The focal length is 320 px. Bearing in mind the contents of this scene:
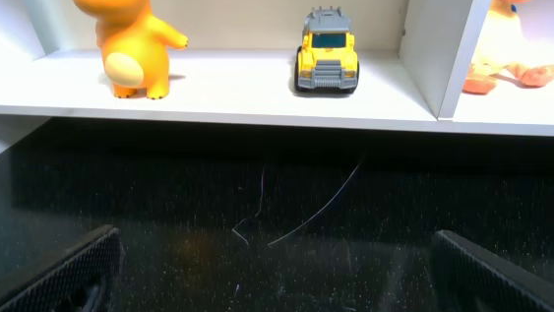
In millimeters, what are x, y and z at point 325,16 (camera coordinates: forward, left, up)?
(319, -48, 139)

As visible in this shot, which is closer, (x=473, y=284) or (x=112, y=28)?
(x=473, y=284)

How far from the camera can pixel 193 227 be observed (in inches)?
12.18

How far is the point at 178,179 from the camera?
372 mm

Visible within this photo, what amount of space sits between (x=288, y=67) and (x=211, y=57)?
0.117 m

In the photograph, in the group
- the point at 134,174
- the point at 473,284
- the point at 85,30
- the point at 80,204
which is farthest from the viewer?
the point at 85,30

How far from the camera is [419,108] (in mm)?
306

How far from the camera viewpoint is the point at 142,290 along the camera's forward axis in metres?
0.253

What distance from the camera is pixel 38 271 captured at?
0.227 feet

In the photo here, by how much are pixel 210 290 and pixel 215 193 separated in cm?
11.9

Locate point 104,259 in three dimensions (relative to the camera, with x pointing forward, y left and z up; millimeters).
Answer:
(88, 49, -30)

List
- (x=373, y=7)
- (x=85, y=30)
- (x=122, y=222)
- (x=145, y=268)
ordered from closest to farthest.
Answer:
(x=145, y=268) → (x=122, y=222) → (x=373, y=7) → (x=85, y=30)

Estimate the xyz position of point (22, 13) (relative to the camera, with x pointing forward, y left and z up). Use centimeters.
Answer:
(43.1, 36.8, 20.7)

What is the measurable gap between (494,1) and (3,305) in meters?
0.418

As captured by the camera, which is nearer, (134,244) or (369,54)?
(134,244)

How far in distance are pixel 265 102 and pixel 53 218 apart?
0.252 meters

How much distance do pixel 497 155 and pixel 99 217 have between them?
468 millimetres

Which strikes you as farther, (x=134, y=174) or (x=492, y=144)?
(x=492, y=144)

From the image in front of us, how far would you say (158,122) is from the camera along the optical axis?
0.478 meters

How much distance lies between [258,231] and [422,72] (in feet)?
0.756

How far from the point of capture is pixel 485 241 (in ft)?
0.981

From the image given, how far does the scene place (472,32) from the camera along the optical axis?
9.69 inches

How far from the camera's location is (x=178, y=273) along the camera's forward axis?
0.267m
